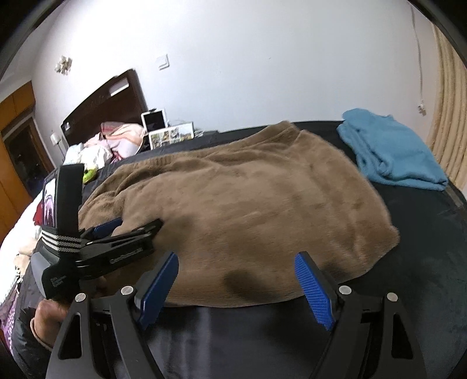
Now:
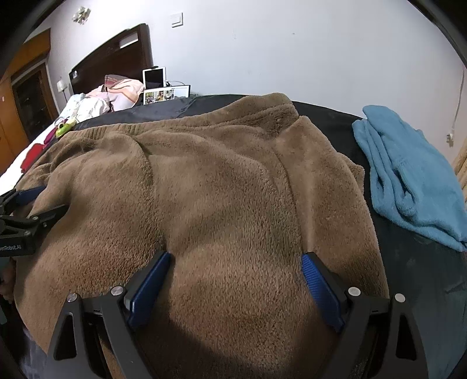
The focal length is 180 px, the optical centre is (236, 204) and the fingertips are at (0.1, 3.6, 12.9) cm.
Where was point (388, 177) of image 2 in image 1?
[368, 157]
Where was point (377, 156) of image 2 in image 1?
[358, 146]
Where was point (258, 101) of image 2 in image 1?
[275, 127]
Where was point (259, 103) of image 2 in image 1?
[277, 129]
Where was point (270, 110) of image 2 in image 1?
[283, 132]
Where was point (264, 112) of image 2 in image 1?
[280, 133]
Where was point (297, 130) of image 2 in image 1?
[303, 141]
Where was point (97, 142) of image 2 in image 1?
[165, 166]
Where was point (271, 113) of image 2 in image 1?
[284, 133]
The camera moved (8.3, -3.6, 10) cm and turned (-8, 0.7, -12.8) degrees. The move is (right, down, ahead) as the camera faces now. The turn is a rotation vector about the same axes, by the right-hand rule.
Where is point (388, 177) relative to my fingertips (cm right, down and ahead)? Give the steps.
Same point in image 1: (368, 157)
Lens distortion: too large to triangulate
Estimated depth ≈ 16.1 cm
Right of the camera ≈ 18.9 cm
Down from the camera ≈ -3.4 cm
From the fingertips = (right, down, depth) - fingertips = (18.9, -3.4, 16.1) - (0.1, 3.6, 12.9) = (18.8, -7.0, 3.2) cm
Would closing now pinch that exact spot? no
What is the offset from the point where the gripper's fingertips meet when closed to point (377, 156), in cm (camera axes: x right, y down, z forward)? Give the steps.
Same point in image 1: (358, 146)
Lens distortion: too large to triangulate
Estimated depth ≈ 18.8 cm
Right of the camera ≈ 19.9 cm
Down from the camera ≈ -6.8 cm
From the fingertips = (right, down, depth) - fingertips = (19.9, -6.8, 18.8) - (0.1, 3.6, 12.9) = (19.8, -10.4, 5.9) cm
Would closing now pinch that exact spot? no
